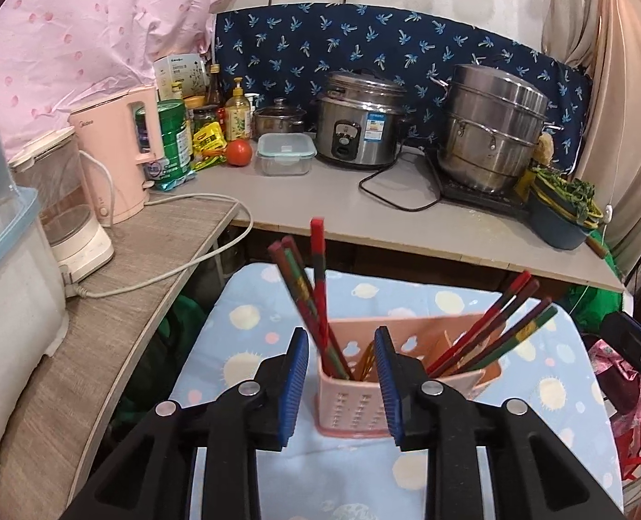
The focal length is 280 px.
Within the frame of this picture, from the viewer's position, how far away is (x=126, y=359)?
0.256 meters

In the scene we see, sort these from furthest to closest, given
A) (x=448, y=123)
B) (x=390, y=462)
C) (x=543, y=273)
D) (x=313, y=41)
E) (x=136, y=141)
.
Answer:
(x=313, y=41), (x=448, y=123), (x=543, y=273), (x=136, y=141), (x=390, y=462)

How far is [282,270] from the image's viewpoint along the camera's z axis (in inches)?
6.44

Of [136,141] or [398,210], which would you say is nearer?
[136,141]

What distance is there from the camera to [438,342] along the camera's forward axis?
0.842 ft

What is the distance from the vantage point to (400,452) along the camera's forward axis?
10.09 inches

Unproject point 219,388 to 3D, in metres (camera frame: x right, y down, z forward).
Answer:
(-0.128, 0.159, 0.313)

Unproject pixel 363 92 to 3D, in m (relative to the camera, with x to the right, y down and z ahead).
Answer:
(0.101, -0.423, 0.620)

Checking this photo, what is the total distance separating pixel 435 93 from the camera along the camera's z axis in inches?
31.59

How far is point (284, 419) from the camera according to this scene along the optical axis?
0.230 feet

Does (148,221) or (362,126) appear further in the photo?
(362,126)

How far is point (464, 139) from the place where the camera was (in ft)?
1.898

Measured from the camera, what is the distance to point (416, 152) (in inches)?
38.03

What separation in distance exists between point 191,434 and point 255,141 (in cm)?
93.9

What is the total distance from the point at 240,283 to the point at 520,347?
0.478 metres

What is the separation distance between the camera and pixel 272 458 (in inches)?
9.84

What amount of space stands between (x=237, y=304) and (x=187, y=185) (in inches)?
14.95

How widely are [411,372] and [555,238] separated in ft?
2.424

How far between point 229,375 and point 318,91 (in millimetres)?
942

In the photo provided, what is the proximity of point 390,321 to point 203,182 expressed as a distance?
0.589 m

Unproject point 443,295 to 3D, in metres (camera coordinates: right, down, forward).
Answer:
(0.210, 0.061, 0.453)

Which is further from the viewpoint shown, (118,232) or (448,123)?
(448,123)

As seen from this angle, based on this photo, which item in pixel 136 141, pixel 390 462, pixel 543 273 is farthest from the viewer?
pixel 543 273
